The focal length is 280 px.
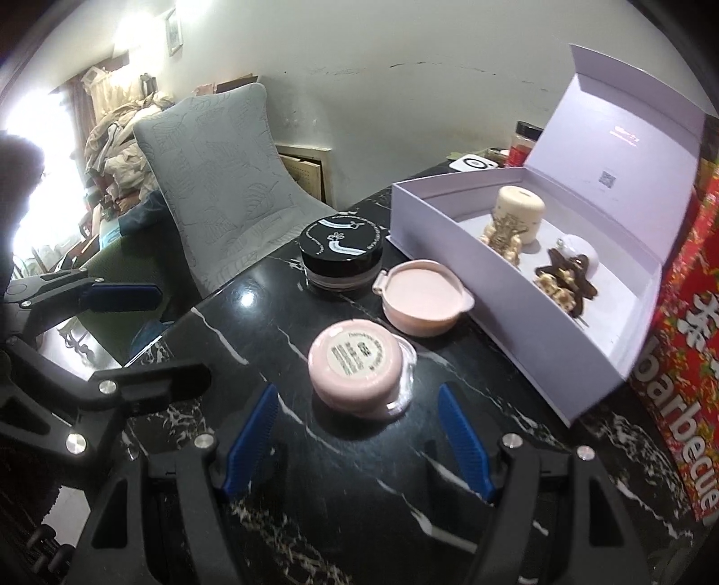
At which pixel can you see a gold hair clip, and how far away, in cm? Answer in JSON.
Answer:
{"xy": [503, 238], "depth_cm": 21.7}

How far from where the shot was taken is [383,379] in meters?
0.128

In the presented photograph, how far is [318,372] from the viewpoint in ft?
0.437

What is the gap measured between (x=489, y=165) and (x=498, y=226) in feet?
0.777

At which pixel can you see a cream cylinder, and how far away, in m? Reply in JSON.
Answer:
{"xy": [519, 212], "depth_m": 0.220}

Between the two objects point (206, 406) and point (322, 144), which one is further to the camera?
point (322, 144)

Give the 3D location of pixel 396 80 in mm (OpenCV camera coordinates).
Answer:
(93, -549, 480)

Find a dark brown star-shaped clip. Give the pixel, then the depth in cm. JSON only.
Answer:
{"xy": [563, 279], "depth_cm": 17.7}

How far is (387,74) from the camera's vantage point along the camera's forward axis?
0.480m

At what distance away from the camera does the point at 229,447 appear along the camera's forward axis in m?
0.070

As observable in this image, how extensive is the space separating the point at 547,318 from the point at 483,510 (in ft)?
0.363

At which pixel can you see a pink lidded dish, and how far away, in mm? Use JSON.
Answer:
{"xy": [422, 299], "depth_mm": 181}

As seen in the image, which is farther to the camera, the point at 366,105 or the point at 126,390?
the point at 366,105

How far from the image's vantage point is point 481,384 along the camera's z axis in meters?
0.157

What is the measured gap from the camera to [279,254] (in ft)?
0.827

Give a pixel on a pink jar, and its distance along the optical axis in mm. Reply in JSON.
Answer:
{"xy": [355, 366], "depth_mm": 133}

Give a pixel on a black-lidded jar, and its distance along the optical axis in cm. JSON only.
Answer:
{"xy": [341, 251], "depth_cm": 19.7}

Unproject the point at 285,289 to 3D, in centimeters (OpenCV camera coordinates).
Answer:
(-5.9, -1.9, 22.0)

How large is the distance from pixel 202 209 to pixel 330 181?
432 mm

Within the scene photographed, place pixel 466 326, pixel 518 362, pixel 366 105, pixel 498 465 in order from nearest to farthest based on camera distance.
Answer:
pixel 498 465, pixel 518 362, pixel 466 326, pixel 366 105

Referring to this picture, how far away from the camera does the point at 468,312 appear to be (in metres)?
0.193

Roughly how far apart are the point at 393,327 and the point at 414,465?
0.094 m

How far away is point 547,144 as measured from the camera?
0.248 meters
